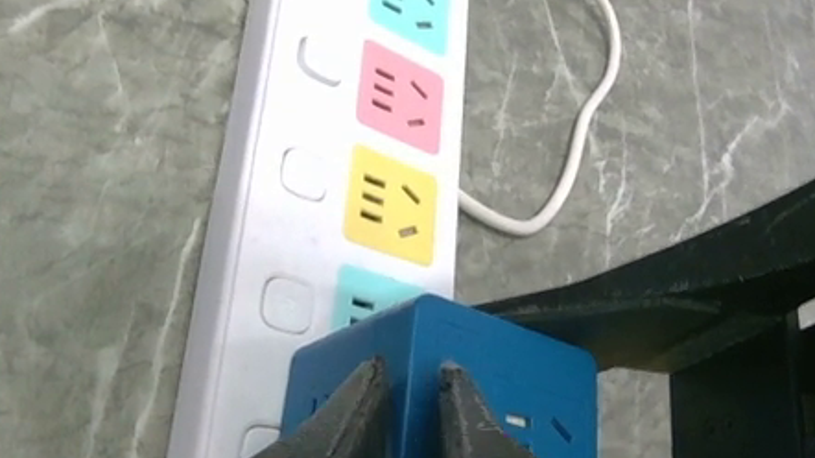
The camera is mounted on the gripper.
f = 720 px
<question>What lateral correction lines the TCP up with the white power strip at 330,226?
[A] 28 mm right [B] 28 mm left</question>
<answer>B</answer>
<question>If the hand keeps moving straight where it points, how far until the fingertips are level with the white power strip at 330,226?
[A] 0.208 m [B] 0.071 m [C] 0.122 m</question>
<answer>B</answer>
